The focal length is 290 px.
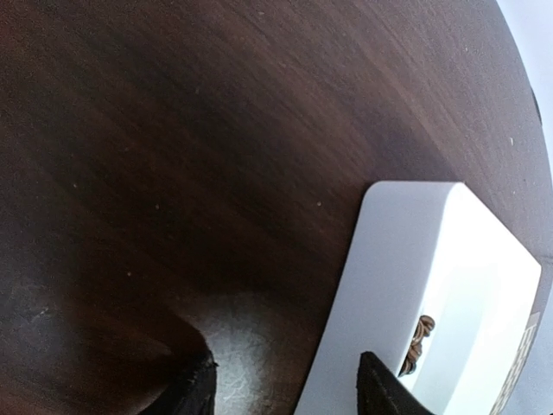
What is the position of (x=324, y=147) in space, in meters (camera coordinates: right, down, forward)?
(0.016, -0.027, 0.110)

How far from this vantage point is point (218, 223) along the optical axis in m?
0.092

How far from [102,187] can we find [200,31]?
0.059 meters

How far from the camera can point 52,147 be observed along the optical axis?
63 mm

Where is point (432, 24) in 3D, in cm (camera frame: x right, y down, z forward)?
(9.7, -12.6, 14.6)

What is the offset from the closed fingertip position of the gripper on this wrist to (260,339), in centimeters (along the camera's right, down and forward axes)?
(-1.0, -0.6, 1.2)

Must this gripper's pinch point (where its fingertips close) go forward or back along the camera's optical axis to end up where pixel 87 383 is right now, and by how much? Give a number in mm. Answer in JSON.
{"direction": "back", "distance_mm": 21}

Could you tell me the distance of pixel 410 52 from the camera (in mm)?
135

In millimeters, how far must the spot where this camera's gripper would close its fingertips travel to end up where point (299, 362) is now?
26

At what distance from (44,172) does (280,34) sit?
0.093 metres

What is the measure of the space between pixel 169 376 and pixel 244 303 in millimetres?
39

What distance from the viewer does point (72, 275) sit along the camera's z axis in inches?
2.74

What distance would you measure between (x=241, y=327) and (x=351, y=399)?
52mm

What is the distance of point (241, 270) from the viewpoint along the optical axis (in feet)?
0.321

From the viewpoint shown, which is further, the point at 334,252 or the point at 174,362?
the point at 334,252

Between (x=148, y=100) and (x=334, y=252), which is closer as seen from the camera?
(x=148, y=100)

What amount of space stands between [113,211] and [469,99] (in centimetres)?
22.9

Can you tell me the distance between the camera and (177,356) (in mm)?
88

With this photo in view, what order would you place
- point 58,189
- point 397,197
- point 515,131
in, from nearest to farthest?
point 58,189
point 397,197
point 515,131

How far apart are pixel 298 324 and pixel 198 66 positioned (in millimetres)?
103

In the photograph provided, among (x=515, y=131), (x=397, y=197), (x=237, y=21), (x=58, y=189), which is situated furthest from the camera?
(x=515, y=131)

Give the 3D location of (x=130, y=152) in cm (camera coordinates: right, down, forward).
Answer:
(-4.5, -1.8, 7.6)

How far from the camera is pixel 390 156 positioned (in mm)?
131

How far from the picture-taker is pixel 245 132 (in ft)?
0.307

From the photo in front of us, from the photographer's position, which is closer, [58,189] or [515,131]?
[58,189]

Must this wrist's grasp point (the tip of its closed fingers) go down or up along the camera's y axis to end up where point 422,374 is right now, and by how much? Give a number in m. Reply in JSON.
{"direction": "down", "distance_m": 0.048}

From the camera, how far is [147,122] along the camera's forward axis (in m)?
0.077
